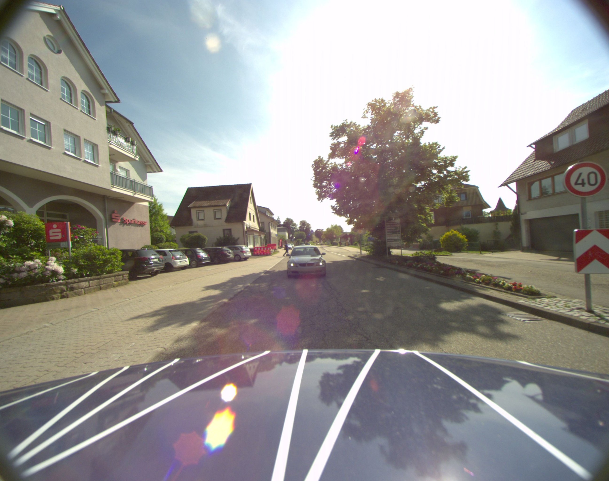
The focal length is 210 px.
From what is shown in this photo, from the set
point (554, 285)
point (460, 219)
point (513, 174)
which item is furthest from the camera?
point (460, 219)

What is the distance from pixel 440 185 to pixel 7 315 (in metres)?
18.8

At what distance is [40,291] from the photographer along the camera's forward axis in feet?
20.9

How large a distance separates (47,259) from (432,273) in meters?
14.5

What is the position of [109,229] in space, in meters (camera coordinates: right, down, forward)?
(-13.84, -0.95, 15.07)

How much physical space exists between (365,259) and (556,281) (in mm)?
10319

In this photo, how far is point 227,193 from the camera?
31551 mm

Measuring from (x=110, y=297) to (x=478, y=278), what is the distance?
13.2 metres

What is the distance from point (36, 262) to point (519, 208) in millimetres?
27832

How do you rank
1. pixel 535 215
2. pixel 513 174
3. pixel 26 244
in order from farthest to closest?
pixel 513 174 > pixel 535 215 > pixel 26 244

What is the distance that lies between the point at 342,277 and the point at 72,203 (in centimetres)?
1669

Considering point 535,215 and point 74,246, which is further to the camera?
point 535,215

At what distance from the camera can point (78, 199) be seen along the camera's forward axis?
13.1 meters

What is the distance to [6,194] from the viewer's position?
32.4 ft

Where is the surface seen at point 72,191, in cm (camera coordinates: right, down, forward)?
(-1392, -308, 1275)

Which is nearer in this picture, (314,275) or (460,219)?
(314,275)

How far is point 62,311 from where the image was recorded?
19.9 feet

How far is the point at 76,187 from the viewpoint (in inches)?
486

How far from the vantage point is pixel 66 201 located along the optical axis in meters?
12.4

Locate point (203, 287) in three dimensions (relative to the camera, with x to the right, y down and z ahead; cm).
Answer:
(-438, 189, 916)

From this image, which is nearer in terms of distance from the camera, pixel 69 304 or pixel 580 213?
pixel 69 304

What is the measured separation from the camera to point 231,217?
2819 centimetres

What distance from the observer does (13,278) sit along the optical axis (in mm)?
6176
